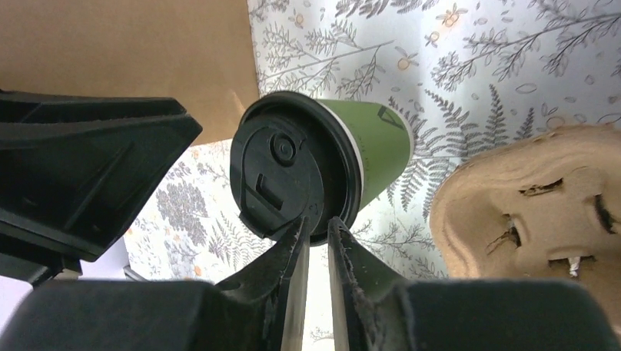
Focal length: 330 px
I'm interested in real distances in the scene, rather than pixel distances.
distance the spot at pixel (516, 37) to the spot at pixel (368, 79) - 104 mm
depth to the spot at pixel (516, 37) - 197 mm
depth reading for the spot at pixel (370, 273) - 82 mm
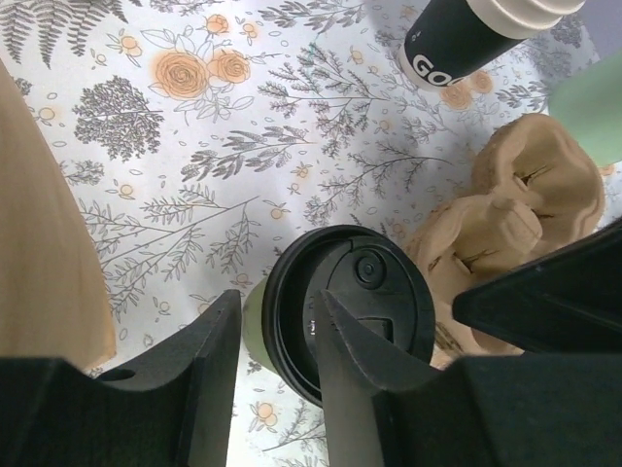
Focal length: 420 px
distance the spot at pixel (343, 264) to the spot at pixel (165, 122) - 185 mm
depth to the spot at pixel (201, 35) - 325 mm
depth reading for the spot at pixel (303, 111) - 346 mm
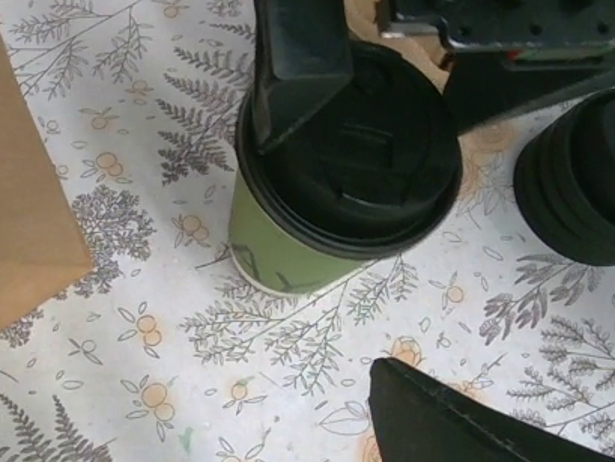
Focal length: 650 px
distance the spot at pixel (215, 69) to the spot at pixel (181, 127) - 45 mm
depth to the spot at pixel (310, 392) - 333 mm
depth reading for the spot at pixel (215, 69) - 390 mm
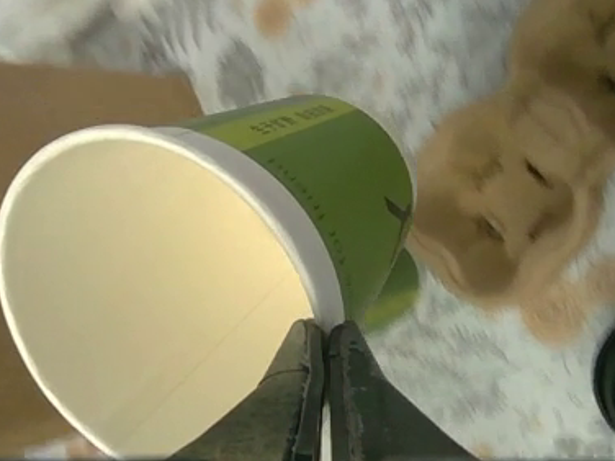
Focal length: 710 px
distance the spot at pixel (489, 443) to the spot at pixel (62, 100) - 395 mm
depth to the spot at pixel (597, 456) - 429 mm
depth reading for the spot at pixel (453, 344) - 488 mm
